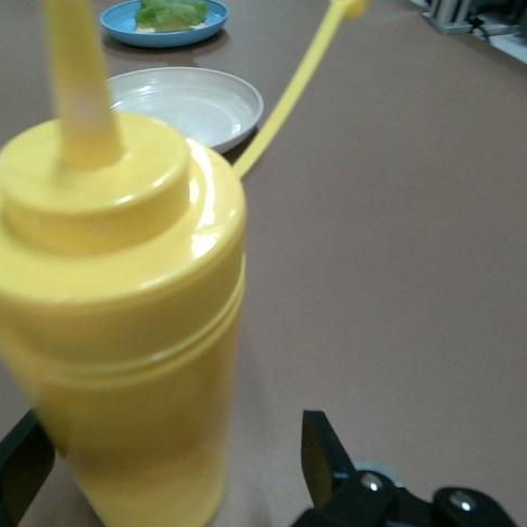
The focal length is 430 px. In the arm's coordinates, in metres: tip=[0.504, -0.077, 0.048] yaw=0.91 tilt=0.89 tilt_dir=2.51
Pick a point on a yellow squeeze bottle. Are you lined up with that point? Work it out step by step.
Yellow squeeze bottle: pixel (96, 240)
Where the gripper would land, going straight down: (182, 419)
Gap right in the picture ≈ -0.007 m
Gap up in the picture ≈ -0.011 m (as if seen from straight overhead; perspective puts the point's pixel above the landing spot)
Picture right, in the arm's axes = (cos(yaw), sin(yaw)) = (cos(0.91), sin(0.91)) = (0.614, 0.790)
Picture up, in the arm's axes = (-sin(yaw), cos(yaw)) = (-0.790, 0.614)
Move = gap right * picture right + gap up * picture up = -0.007 * (0.614, 0.790) + (-0.011) * (-0.790, 0.614) = (0.004, -0.012) m
Target = tip + move = (0.504, -0.077) + (0.004, -0.012) = (0.508, -0.089) m
Length of the move = sqrt(0.004^2 + (-0.012)^2) = 0.013 m
Lined up (within 0.02 m)? 0.013 < 0.02, so yes
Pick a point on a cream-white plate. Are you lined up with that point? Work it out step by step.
Cream-white plate: pixel (213, 107)
Where the gripper would land, going straight down: (182, 419)
Gap right in the picture ≈ 0.019 m
Gap up in the picture ≈ 0.377 m
Picture right, in the arm's axes = (cos(yaw), sin(yaw)) = (cos(0.91), sin(0.91)) = (0.614, 0.790)
Picture up, in the arm's axes = (-sin(yaw), cos(yaw)) = (-0.790, 0.614)
Move = gap right * picture right + gap up * picture up = 0.019 * (0.614, 0.790) + 0.377 * (-0.790, 0.614) = (-0.286, 0.246) m
Target = tip + move = (0.504, -0.077) + (-0.286, 0.246) = (0.218, 0.169) m
Length of the move = sqrt((-0.286)^2 + 0.246^2) = 0.377 m
Lined up (within 0.02 m)? 0.377 >= 0.02, so no
